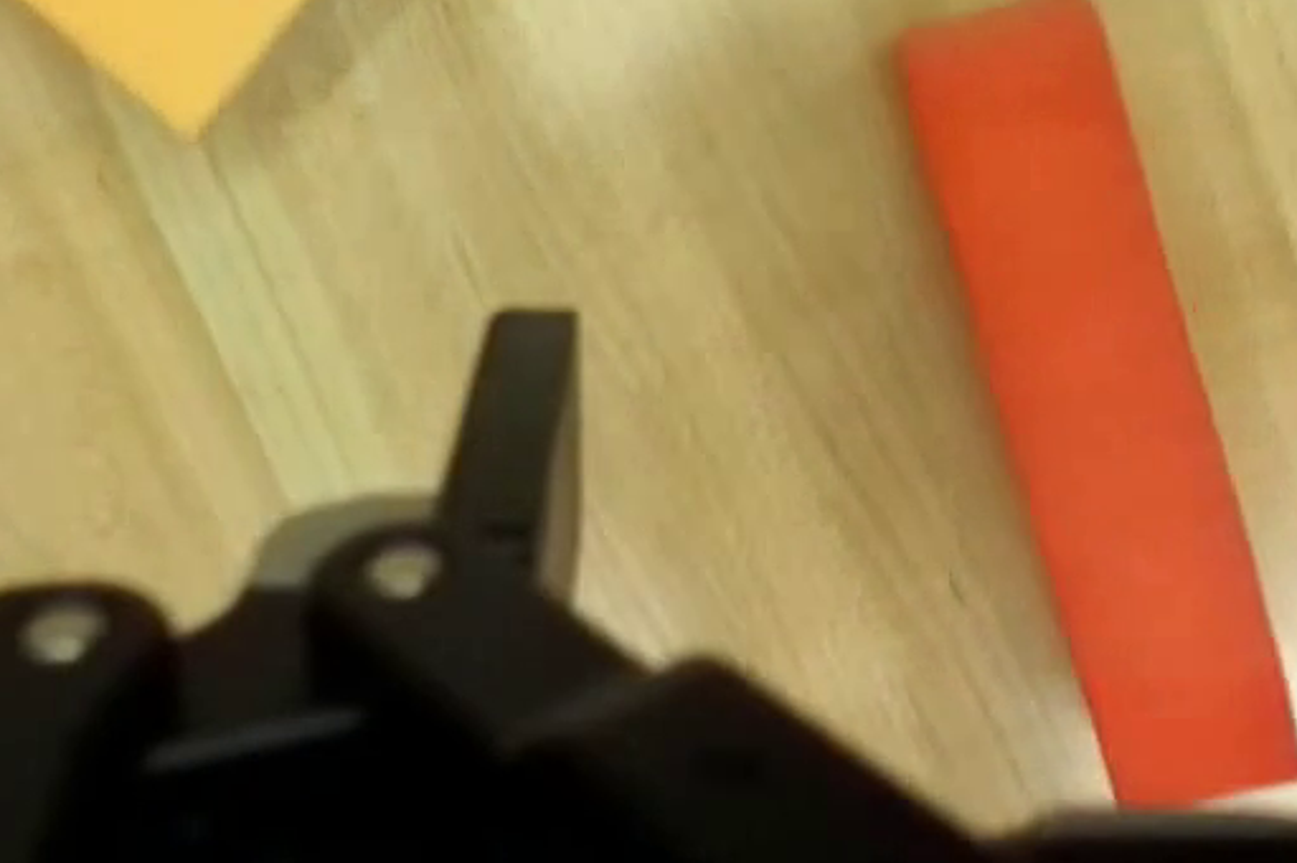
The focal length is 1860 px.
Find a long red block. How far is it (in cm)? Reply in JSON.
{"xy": [1011, 77], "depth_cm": 33.0}
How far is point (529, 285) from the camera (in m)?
0.381
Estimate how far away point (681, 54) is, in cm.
37.2
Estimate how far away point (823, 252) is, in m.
0.377
